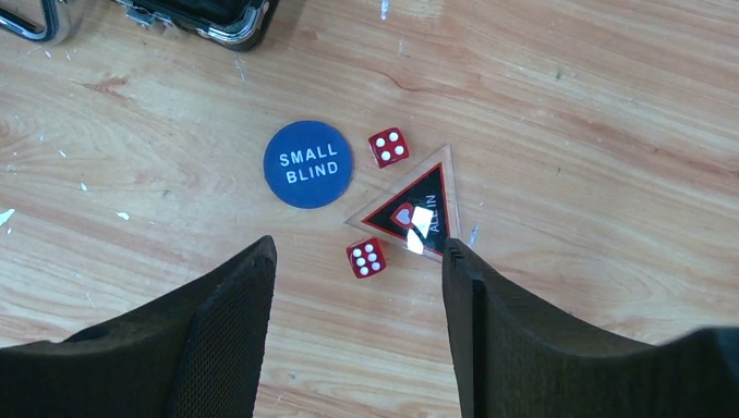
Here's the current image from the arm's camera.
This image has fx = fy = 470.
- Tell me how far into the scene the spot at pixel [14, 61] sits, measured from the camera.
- 25.1 cm.
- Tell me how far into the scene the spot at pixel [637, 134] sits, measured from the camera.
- 26.2 cm.
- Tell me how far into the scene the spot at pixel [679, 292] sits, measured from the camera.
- 26.7 cm.
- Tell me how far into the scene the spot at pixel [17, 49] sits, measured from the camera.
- 25.1 cm.
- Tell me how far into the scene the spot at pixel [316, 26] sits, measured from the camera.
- 25.5 cm.
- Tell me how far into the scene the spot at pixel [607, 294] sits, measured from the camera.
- 26.5 cm.
